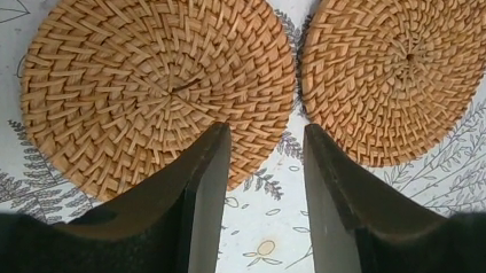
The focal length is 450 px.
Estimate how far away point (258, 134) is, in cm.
18.3
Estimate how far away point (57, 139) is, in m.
0.153
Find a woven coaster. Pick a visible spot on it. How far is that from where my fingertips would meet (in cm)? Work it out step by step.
Where the fingertips would meet: at (264, 131), depth ≈ 14.9 cm
Woven coaster: at (162, 48), depth ≈ 15.9 cm
Forward = object depth − fingertip depth = 15.9 − 14.9 = 1.0 cm
Right of the fingertips ≈ -3.7 cm
Down from the fingertips ≈ -2.8 cm
Distance = √(forward² + right² + down²) = √(1.0² + (-3.7)² + (-2.8)²) = 4.7 cm
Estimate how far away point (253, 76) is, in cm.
17.5
